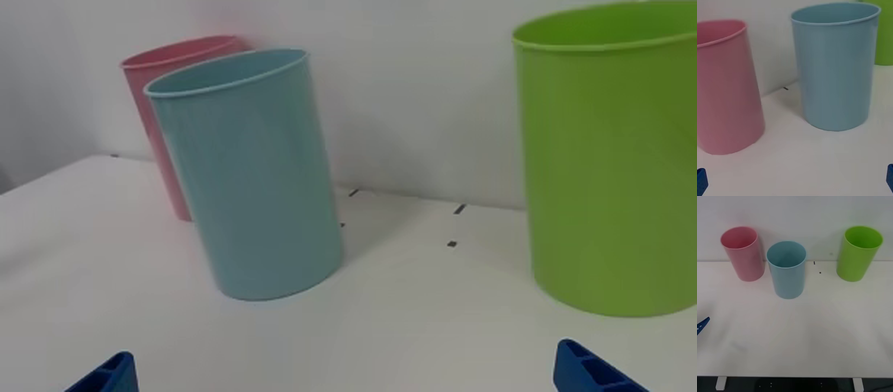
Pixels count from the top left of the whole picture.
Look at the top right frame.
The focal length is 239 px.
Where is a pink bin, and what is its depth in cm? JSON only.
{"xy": [711, 86], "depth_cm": 39.9}
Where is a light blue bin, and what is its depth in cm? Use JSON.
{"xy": [835, 65], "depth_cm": 41.5}
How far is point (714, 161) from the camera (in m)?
0.467
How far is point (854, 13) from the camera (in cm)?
48.8
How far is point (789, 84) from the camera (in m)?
0.698
